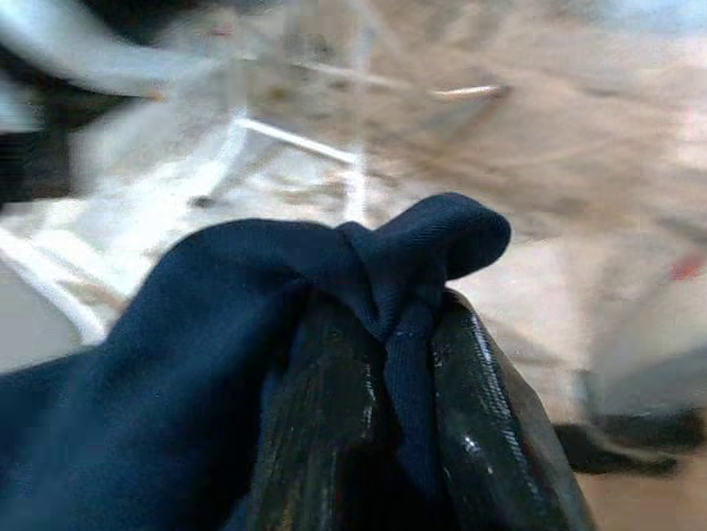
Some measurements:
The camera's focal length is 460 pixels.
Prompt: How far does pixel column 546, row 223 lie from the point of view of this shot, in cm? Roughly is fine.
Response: 88 centimeters.

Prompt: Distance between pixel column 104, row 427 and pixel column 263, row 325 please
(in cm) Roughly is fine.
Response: Looks like 3 centimeters.

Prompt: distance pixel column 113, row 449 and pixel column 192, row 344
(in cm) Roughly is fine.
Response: Approximately 2 centimeters.

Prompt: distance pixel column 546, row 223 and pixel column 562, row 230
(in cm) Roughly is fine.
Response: Straight line: 3 centimeters.

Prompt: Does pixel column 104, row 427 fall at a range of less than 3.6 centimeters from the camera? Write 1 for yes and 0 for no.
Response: 0

